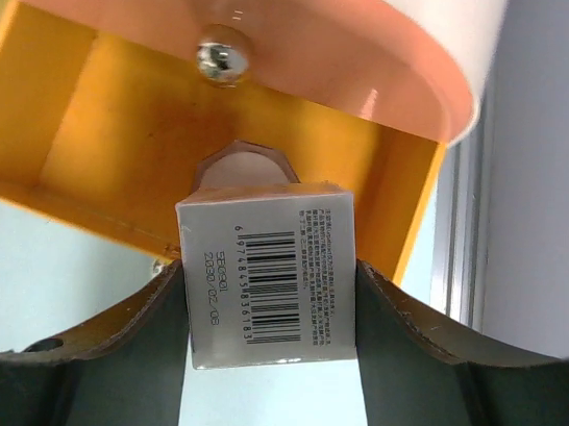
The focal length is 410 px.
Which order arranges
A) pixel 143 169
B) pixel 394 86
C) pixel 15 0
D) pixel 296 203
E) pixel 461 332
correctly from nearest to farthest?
pixel 461 332, pixel 296 203, pixel 394 86, pixel 15 0, pixel 143 169

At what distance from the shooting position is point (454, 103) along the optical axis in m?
0.156

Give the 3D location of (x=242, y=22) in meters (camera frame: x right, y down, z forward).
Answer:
(-0.015, -0.066, 0.141)

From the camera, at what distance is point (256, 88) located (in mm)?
264

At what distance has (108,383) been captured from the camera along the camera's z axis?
6.7cm

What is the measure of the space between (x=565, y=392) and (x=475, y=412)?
1.7 centimetres

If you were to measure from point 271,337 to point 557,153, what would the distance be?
0.988 feet

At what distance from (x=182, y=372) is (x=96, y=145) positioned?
186 millimetres

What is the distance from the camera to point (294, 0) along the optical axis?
12.4cm

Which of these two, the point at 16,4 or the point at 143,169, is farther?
the point at 143,169

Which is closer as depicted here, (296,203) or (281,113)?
(296,203)

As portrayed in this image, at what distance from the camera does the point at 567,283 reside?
300mm

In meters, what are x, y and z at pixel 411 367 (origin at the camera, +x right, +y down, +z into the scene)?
(0.025, 0.030, 0.079)

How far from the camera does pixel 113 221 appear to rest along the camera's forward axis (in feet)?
0.830

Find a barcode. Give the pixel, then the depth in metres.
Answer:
(271, 270), 0.126 metres

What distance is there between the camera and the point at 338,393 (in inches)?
14.18

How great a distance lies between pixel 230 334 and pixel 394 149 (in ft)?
0.579

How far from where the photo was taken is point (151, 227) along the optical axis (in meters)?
0.257
